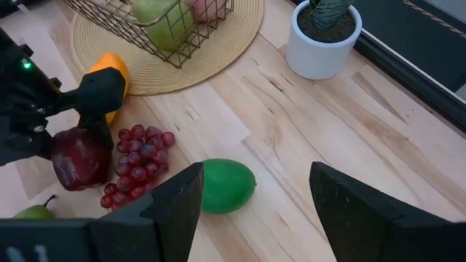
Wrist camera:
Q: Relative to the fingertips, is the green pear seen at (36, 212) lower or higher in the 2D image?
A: lower
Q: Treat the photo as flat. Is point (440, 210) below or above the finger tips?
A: below
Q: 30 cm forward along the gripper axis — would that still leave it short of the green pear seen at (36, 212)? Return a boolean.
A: false
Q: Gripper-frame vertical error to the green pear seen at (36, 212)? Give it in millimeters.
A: 142 down
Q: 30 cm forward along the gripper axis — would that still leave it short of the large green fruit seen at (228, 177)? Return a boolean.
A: false
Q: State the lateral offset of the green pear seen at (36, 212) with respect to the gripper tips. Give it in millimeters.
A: 262 to the left
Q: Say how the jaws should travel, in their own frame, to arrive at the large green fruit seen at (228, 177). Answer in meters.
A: 0.017 to the left, 0.084 down, 0.133 forward
